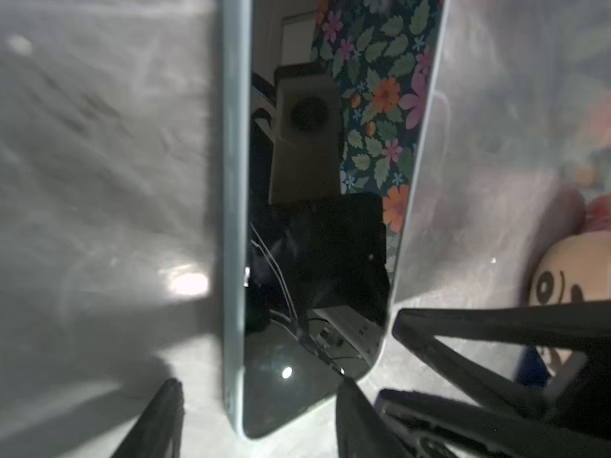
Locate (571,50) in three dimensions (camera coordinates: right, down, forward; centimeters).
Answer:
(15.5, -10.0, 21.0)

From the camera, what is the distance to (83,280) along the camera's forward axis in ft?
0.235

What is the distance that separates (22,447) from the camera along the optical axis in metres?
0.074

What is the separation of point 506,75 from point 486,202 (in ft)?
0.210

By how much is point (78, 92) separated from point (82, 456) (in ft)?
0.298

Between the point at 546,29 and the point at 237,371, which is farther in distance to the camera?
the point at 546,29

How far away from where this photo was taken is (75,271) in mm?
70

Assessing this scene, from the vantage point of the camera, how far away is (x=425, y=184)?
15.4cm

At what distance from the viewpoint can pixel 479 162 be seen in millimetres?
180

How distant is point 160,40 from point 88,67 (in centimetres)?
1.6

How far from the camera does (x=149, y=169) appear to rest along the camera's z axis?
74 mm

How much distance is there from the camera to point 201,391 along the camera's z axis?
10.6 centimetres

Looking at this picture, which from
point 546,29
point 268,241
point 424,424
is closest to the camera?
point 268,241

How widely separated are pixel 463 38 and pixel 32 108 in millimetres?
152

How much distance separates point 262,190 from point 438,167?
100 mm

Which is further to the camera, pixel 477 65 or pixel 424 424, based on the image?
pixel 477 65

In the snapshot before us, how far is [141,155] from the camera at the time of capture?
0.072 m

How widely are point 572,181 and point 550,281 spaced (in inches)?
3.25

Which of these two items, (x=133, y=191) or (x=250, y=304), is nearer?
(x=133, y=191)

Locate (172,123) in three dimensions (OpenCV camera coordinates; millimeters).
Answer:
(-33, -24, 74)

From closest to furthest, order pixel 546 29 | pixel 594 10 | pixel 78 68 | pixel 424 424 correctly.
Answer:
pixel 78 68, pixel 424 424, pixel 546 29, pixel 594 10

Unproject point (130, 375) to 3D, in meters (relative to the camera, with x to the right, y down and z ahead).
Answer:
(-0.050, 0.038, 0.087)

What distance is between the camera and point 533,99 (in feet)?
0.650
